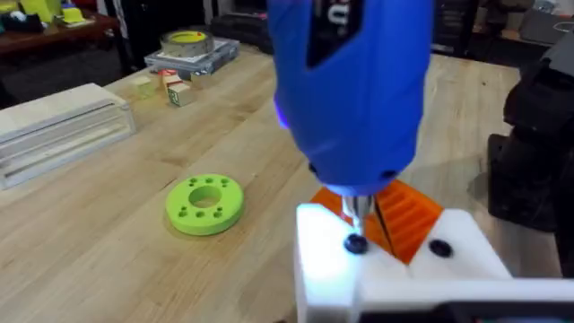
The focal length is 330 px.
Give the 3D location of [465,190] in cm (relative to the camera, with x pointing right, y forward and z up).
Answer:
(24.1, 43.3, -3.4)

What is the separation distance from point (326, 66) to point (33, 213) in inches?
16.98

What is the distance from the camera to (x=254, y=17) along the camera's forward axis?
0.846 m

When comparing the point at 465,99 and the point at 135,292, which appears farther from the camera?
the point at 465,99

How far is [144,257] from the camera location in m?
0.335

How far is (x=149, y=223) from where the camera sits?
37.1 centimetres

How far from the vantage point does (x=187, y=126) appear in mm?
542

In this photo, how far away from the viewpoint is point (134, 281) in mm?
314

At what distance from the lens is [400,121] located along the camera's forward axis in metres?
0.090

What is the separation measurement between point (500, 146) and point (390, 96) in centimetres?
51.7

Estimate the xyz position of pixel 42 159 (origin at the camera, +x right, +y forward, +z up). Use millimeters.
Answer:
(-329, 443, 8)

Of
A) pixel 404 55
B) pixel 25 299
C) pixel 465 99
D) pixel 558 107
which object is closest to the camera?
pixel 404 55

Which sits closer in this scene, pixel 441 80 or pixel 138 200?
pixel 138 200

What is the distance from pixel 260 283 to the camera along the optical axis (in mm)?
315

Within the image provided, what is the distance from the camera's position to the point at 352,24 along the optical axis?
0.077m

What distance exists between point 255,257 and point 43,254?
0.217 m

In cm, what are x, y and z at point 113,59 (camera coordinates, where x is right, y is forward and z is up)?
(-154.3, 294.4, 94.8)

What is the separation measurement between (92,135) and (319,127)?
0.493 m

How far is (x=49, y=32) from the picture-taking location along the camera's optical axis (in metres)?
1.230

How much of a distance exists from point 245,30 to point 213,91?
0.261 m

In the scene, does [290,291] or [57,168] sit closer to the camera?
[290,291]

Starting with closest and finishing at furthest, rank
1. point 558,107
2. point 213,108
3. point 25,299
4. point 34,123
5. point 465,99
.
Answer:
point 25,299
point 558,107
point 34,123
point 213,108
point 465,99

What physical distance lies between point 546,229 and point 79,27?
1569 mm
